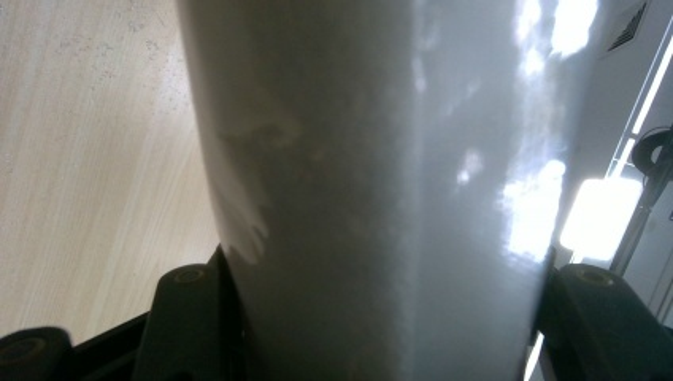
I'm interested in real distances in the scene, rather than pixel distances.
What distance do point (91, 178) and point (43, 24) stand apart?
0.271ft

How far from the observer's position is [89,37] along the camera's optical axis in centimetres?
15.9

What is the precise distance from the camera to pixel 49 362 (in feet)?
0.18

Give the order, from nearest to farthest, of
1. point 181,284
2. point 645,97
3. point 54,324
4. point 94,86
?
point 181,284 < point 94,86 < point 54,324 < point 645,97

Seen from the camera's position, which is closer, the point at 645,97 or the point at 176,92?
the point at 176,92

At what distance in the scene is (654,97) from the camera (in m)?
1.80

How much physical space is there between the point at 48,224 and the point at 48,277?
1.36 inches

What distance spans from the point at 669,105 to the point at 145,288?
8.098 ft

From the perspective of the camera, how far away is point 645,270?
172.6 cm

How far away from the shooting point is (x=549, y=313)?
0.07 m

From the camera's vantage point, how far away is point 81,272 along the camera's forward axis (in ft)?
0.70

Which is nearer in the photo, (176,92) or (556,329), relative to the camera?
(556,329)

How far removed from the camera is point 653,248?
5.604ft

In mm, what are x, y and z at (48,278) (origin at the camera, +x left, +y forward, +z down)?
(158, 188, 49)

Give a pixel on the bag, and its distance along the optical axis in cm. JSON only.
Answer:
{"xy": [381, 191], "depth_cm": 5.2}

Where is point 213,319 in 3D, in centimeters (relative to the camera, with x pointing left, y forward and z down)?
(2.2, 6.3, 2.4)

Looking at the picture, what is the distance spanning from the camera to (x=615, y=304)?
6.5 centimetres

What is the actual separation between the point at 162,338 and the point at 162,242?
270 millimetres
